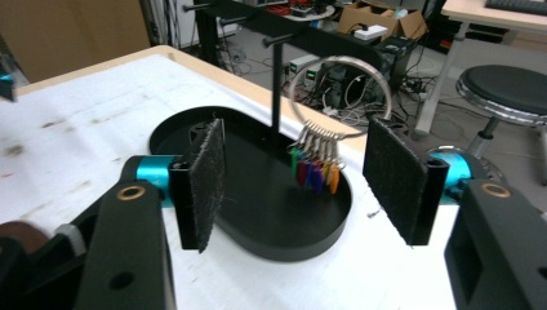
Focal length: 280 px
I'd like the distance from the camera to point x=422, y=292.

Somewhere near 10.5 in.

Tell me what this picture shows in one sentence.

Two black gripper fingers reach over a white tabletop toward a black stand with a round tray, where a large metal ring holds a bunch of small colourful items, with a stool and tangled cables in the background.

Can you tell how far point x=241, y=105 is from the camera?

About 20.1 in from the camera.

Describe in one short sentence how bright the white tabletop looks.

The white tabletop looks very bright, with little detail in places.

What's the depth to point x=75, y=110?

Point x=75, y=110 sits about 19.2 in away.

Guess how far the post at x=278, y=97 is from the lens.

Somewhere near 13.7 in.

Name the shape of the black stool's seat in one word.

Round

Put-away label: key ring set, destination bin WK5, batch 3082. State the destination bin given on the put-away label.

The destination bin is WK5.

